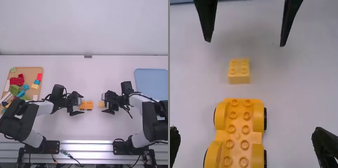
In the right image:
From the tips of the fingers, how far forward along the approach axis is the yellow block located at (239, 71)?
Along the gripper's pointing direction, the yellow block located at (239, 71) lies ahead of the fingertips by 0.120 m.
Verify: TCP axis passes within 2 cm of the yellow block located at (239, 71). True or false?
true
